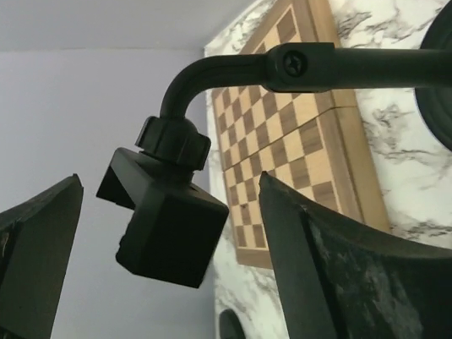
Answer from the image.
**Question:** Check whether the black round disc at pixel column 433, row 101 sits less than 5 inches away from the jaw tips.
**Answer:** no

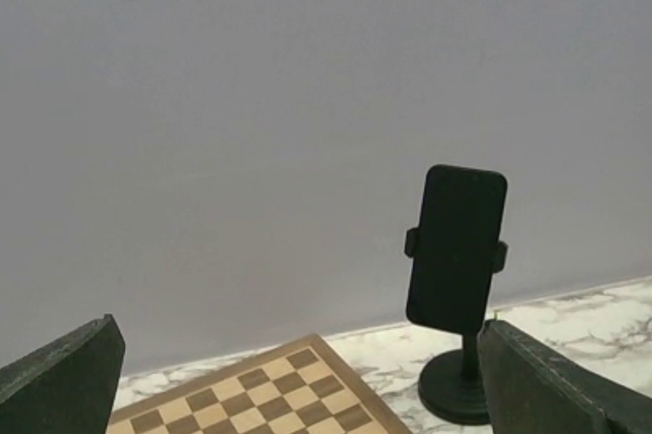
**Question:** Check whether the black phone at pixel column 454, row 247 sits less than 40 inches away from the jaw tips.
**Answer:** yes

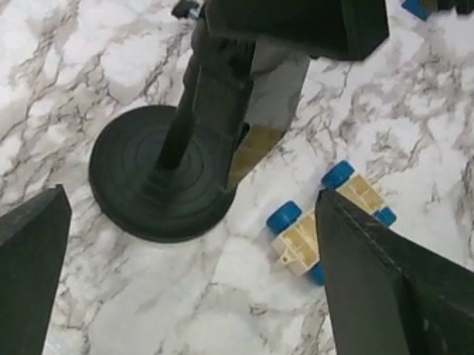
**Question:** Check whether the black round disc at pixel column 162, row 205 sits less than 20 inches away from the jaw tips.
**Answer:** yes

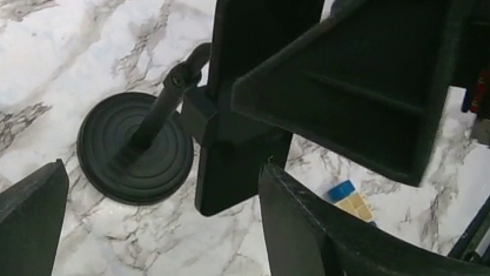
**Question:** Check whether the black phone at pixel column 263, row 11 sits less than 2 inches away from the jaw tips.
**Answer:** no

